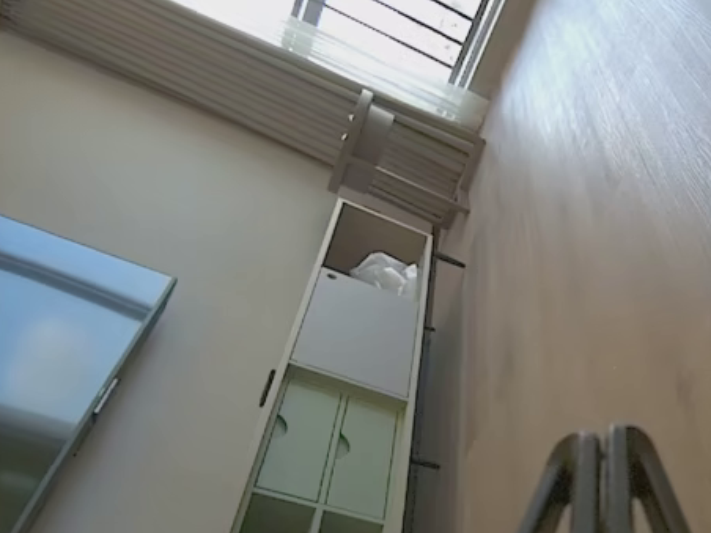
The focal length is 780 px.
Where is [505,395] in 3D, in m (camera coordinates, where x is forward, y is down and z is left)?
(1.808, 0.302, -0.343)

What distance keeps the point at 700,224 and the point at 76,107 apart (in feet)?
9.057

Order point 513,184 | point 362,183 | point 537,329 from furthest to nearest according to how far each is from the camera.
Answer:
point 362,183 > point 513,184 > point 537,329

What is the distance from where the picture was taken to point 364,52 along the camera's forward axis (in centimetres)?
355.5

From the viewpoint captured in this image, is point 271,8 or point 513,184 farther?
point 271,8

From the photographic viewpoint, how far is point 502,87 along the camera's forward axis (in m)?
3.545

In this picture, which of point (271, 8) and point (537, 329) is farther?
point (271, 8)

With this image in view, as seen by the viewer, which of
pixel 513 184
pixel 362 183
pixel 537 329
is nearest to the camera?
pixel 537 329

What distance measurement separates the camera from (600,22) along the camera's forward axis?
2.229m

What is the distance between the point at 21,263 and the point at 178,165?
956 millimetres

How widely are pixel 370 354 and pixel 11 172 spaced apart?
4.744ft

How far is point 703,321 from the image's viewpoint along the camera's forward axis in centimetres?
99.7

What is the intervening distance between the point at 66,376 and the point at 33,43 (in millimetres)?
1951

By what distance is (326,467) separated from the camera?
1755 mm

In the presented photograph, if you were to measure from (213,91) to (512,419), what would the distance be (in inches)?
91.22

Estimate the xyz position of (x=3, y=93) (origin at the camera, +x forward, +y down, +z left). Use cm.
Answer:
(327.3, -60.5, 119.7)

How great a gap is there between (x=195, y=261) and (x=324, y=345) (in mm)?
875

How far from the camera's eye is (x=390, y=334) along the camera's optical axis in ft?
7.197

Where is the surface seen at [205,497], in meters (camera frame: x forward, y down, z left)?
(2.035, 0.562, 0.349)

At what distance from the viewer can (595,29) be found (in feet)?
7.357

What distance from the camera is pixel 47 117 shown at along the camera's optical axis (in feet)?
10.679

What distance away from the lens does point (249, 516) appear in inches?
65.94
